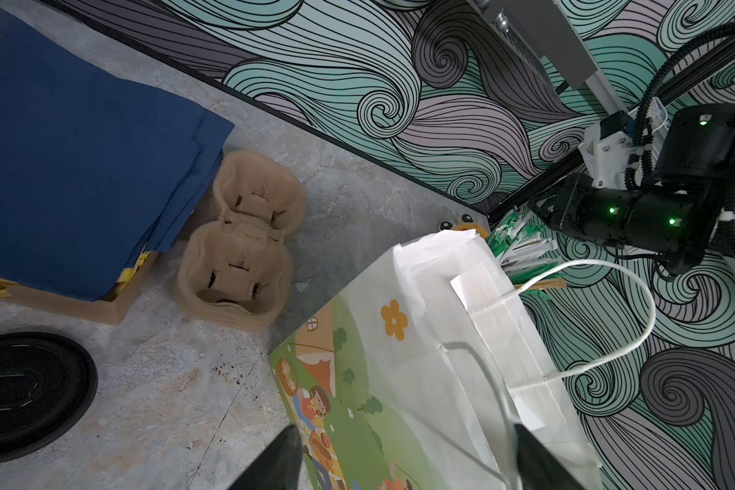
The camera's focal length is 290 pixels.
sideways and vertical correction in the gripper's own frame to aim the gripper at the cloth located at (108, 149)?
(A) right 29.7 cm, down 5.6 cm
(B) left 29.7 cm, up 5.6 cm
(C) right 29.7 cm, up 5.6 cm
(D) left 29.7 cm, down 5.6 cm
(B)
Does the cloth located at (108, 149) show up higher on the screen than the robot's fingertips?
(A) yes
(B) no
(A)
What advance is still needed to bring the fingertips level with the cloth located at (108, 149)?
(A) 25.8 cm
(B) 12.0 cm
(A)
